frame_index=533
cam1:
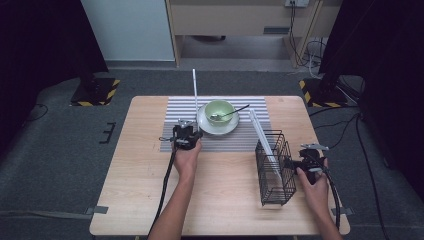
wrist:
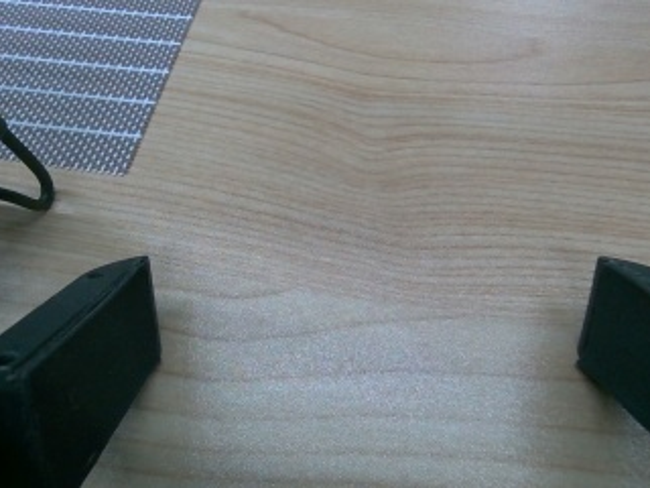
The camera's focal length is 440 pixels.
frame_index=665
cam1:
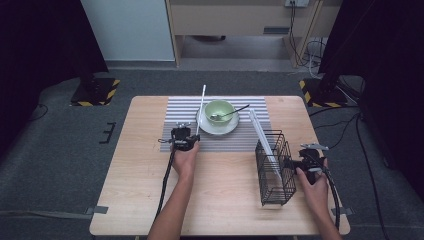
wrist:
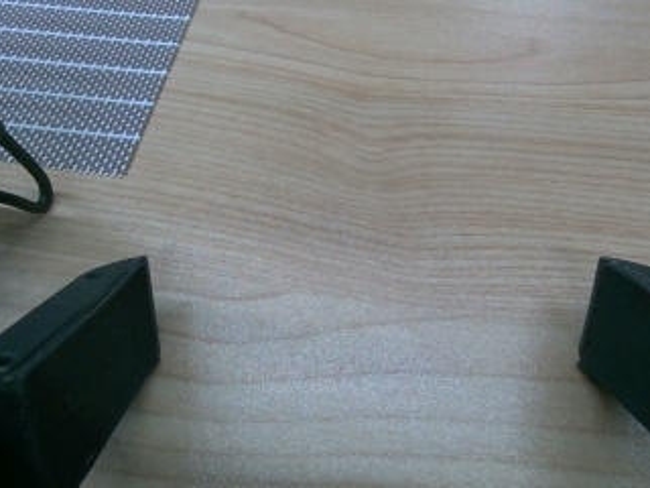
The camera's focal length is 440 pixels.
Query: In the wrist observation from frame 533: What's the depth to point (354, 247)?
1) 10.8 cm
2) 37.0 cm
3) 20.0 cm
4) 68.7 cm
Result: 1)
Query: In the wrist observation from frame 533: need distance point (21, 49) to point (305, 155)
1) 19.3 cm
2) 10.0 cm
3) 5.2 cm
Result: 2)
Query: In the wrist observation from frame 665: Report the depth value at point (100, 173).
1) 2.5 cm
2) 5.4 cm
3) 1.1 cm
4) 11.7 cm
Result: 4)
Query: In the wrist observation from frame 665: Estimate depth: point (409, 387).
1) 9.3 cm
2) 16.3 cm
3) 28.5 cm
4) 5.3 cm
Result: 1)
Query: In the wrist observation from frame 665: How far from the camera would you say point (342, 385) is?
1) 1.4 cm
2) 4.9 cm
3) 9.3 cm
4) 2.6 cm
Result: 3)
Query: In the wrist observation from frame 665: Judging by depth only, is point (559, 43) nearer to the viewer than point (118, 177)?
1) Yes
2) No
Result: 2)
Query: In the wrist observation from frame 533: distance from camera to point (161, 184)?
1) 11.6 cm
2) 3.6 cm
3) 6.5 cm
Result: 1)
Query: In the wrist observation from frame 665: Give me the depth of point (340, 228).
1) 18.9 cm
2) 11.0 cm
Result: 2)
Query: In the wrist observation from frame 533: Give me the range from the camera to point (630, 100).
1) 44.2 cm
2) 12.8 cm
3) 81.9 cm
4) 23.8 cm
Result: 2)
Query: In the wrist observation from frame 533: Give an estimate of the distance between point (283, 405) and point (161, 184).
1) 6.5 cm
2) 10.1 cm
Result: 1)
